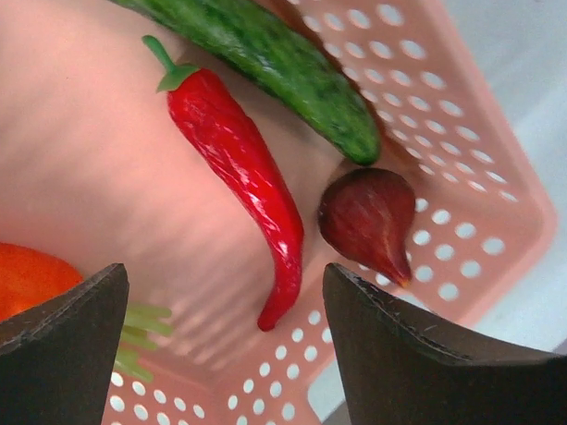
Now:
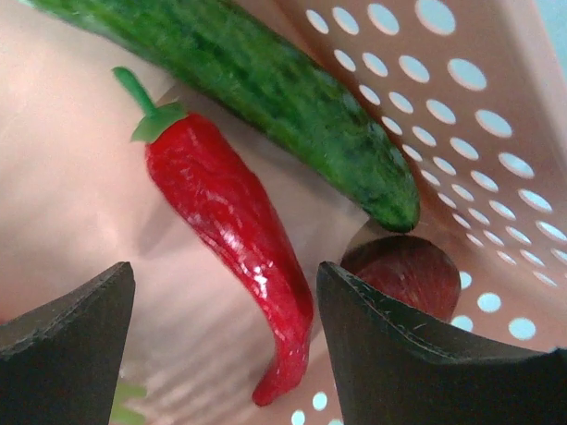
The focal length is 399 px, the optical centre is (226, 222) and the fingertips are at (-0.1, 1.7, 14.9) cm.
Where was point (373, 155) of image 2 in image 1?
[338, 96]
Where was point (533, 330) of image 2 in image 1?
[473, 230]
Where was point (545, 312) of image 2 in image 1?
[481, 215]
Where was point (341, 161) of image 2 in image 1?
[315, 100]
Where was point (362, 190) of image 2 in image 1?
[333, 126]
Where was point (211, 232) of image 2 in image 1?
[221, 161]
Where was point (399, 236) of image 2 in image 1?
[366, 169]
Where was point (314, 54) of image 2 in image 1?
[288, 22]
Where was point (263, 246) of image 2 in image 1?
[263, 176]
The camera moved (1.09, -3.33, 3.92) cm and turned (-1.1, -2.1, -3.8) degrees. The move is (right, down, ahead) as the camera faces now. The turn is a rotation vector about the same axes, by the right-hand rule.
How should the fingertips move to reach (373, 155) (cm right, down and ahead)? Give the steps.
Match in image 1: (338, 96)
Lens distortion: small
With the camera's turn undone = (338, 96) rotated by (1.1, 2.1, 3.8) degrees = (363, 94)
Shift in y = 94 - 155 = -61 px
Pixels from centre = 94 - 222 = -128 px
Depth = (focal length × move down - pixels from centre × move ahead) / shift = (399 × (-3.33) - (-128) × 3.92) / (-61) = (-1328.67 - (-501.76)) / (-61) = -826.91 / (-61) = 13.6 cm
Right of the camera = (x - centre x) × depth / focal length = (373 - 226) × 13.6 / 399 = 5.0 cm
Down from the camera = (y - centre y) × depth / focal length = (155 - 222) × 13.6 / 399 = -2.3 cm
From the fingertips = (right, down, depth) - fingertips = (5.0, -2.3, 13.6) - (-0.1, 1.7, 14.9) = (5.1, -4.0, -1.3) cm
Is that point where the fingertips would close? no
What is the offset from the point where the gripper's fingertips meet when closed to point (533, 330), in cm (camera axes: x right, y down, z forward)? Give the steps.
Match in image 1: (473, 230)
Lens distortion: small
With the camera's turn undone = (473, 230) rotated by (1.1, 2.1, 3.8) degrees = (493, 240)
Shift in y = 240 - 330 = -90 px
Pixels from centre = 240 - 222 = 18 px
Depth = (focal length × move down - pixels from centre × move ahead) / shift = (399 × (-3.33) - 18 × 3.92) / (-90) = (-1328.67 - 70.56) / (-90) = -1399.23 / (-90) = 15.5 cm
Right of the camera ≈ 12.1 cm
Down from the camera ≈ 4.3 cm
From the fingertips = (right, down, depth) - fingertips = (12.1, 4.3, 15.5) - (-0.1, 1.7, 14.9) = (12.2, 2.6, 0.6) cm
Is that point where the fingertips would close? no
